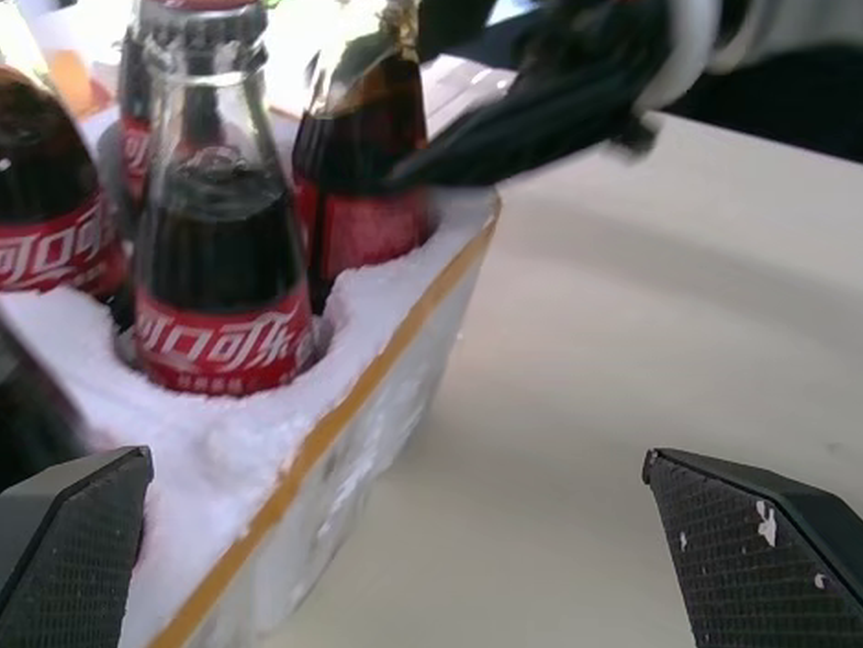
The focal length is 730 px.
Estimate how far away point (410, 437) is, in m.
0.318
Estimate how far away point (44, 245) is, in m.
0.216
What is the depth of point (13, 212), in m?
0.210
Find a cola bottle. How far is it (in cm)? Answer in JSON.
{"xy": [226, 329], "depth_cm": 19.0}
